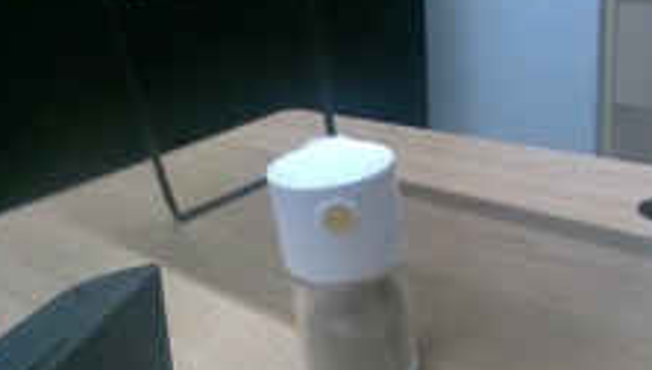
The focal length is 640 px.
### From where the camera sits, does the spot at pixel (386, 10) lie nearer than the spot at pixel (1, 1)? Yes or no?
no

### Is the spot at pixel (547, 4) nearer the camera than the spot at pixel (494, 236), or is it the reverse?
spot at pixel (494, 236)

### distance from the spot at pixel (1, 1) to the spot at pixel (547, 4)? Give it in millimetres. Just the number.
1358

### What distance separates the spot at pixel (518, 268) from the camera? Give it in millimetres. Just the number.
516

### Which is nearer to us in this shot, the spot at pixel (395, 22) or the spot at pixel (306, 339)?
spot at pixel (306, 339)

### Measure how far the spot at pixel (306, 339) and the spot at pixel (518, 268) are from each other. Give it in millimetres. Just the number.
215

